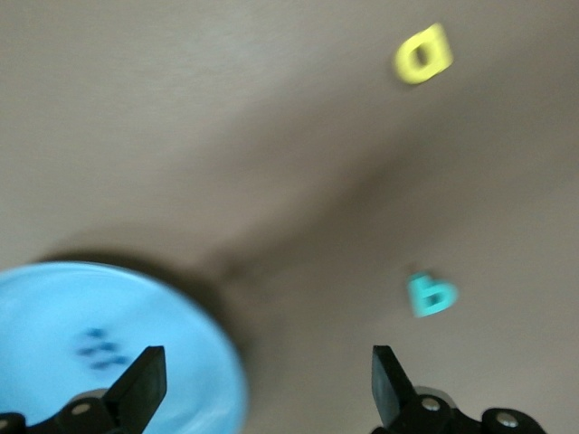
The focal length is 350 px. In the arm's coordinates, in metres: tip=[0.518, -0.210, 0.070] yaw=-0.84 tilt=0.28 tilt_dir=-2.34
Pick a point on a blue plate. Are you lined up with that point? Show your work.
Blue plate: pixel (55, 307)
Spot straight below the gripper: (274, 273)
Error right in the picture ≈ -0.146 m
Error up in the picture ≈ -0.016 m
Picture right, in the arm's axes = (cos(yaw), sin(yaw)) = (cos(-0.84), sin(-0.84)) = (0.667, -0.745)
Picture up, in the arm's axes = (-sin(yaw), cos(yaw)) = (0.745, 0.667)
Move = error right × picture right + error up × picture up = -0.146 × (0.667, -0.745) + (-0.016) × (0.745, 0.667) = (-0.109, 0.098) m
New position = tip + move = (0.518, -0.210) + (-0.109, 0.098) = (0.409, -0.112) m
Distance to move = √((-0.109)² + 0.098²) = 0.147 m
Lined up (within 0.02 m)? 0.147 ≥ 0.02, so no
